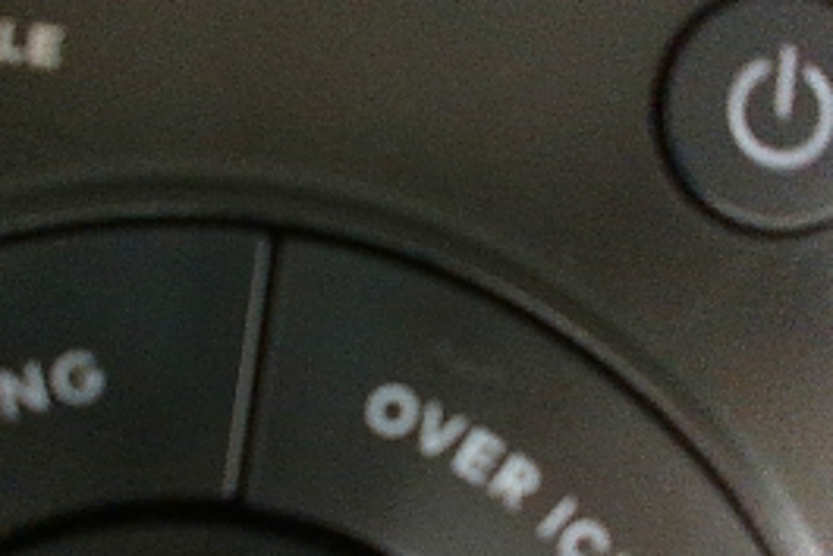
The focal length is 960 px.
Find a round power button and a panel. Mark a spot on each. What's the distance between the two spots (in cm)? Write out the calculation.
Round power button: pixel (759, 114), depth ≈ 4.7 cm
Panel: pixel (300, 108), depth ≈ 4.5 cm
Difference across the image ≈ 2.2 cm
Depth difference = 4.7 − 4.5 = 0.2 cm
Distance = √(difference across the image² + depth difference²) = √(2.2² + 0.2²) = 2.2 cm
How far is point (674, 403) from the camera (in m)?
0.05
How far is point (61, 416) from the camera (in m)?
0.04
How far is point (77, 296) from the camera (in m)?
0.04
